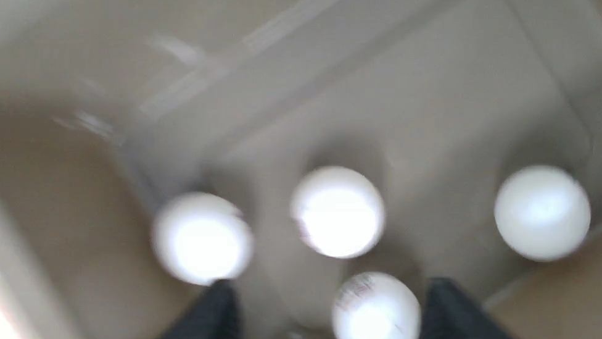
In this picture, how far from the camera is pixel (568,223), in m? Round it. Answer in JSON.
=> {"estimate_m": 0.25}
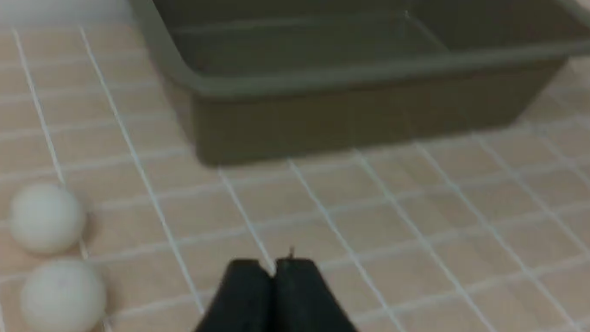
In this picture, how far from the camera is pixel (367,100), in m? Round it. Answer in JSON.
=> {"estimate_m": 0.47}
